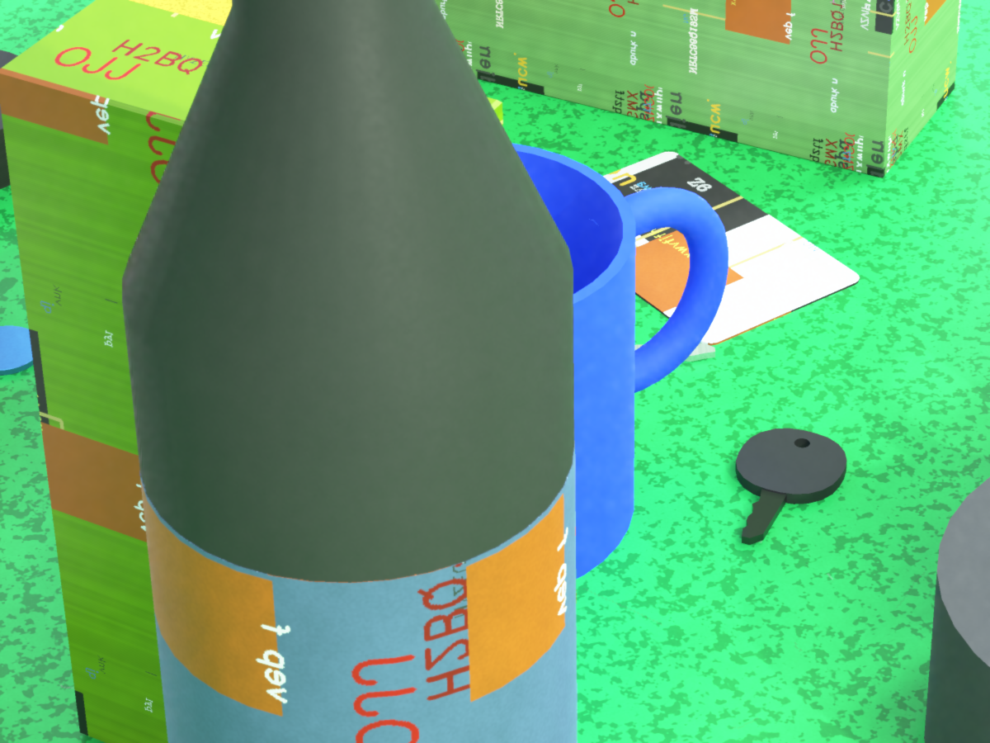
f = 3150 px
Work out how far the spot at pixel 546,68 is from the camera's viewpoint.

~943 mm

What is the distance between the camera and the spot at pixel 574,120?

~938 mm

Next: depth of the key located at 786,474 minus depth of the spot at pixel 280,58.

~296 mm

